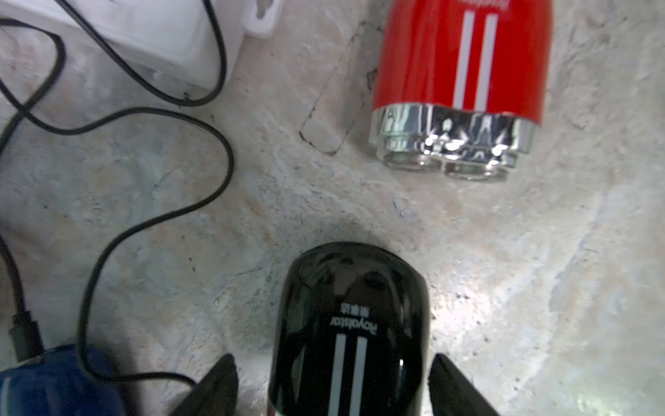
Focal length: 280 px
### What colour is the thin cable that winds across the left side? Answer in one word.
Black

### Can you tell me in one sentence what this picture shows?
Two striped handheld devices, one red with a shiny silver end and one black, lie near a winding cable, with a white object and a blue object partly in view.

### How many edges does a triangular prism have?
A triangular prism has nine edges.

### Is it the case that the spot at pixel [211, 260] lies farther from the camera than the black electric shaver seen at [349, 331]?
Yes.

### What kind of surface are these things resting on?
They are on a pale, marble-patterned surface with some scuffs and marks.

